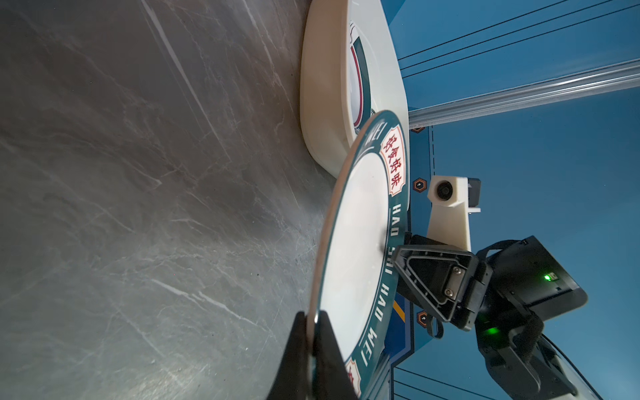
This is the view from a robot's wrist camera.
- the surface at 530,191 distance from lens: 61 centimeters
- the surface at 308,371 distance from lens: 6 centimeters
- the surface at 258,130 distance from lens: 26 centimeters
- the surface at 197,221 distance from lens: 19 centimeters
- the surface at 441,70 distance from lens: 58 centimeters
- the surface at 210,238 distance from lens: 20 centimeters
